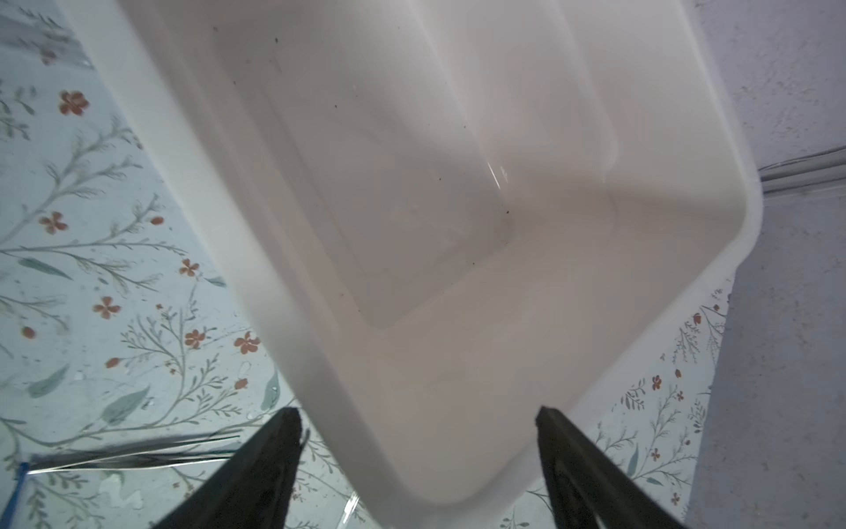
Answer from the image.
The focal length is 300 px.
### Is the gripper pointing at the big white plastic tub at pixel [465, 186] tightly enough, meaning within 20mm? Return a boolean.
False

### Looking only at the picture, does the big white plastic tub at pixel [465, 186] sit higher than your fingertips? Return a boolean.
True.

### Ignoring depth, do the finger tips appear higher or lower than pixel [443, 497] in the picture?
Higher.

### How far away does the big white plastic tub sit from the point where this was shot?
292mm.

